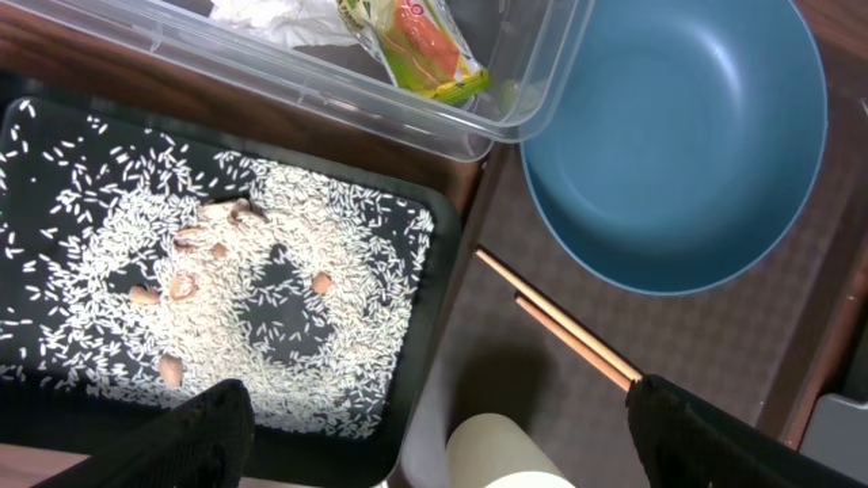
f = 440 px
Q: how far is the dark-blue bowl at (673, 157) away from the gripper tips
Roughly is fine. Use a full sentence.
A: The distance separating the dark-blue bowl at (673, 157) from the fingertips is 29 centimeters.
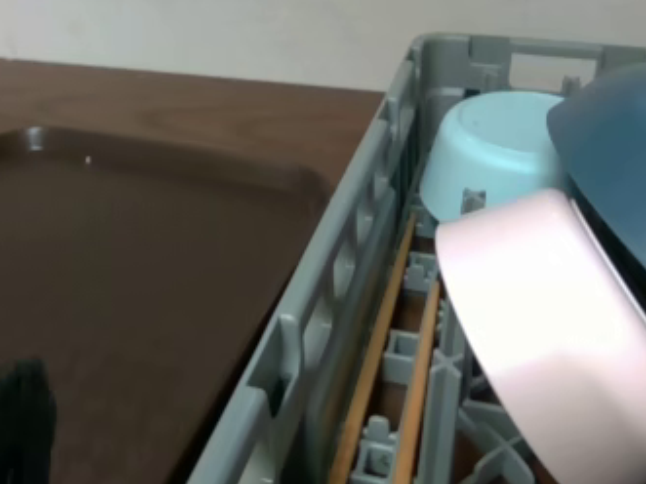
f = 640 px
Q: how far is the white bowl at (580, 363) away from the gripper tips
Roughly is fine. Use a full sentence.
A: The distance separating the white bowl at (580, 363) from the fingertips is 12 centimeters.
